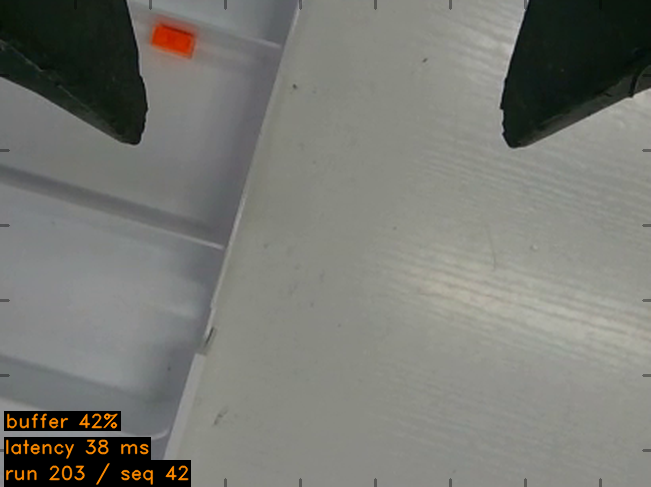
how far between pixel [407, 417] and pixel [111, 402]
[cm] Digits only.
13

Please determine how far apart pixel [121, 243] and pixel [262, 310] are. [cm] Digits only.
7

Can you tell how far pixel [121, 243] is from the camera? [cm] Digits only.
27

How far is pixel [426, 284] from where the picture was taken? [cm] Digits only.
28

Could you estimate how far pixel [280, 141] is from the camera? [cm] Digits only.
27

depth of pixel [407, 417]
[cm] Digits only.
29

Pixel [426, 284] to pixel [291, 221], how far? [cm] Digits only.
7

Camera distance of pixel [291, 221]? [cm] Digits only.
28

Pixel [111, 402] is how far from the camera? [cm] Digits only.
27

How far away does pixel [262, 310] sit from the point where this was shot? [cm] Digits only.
28

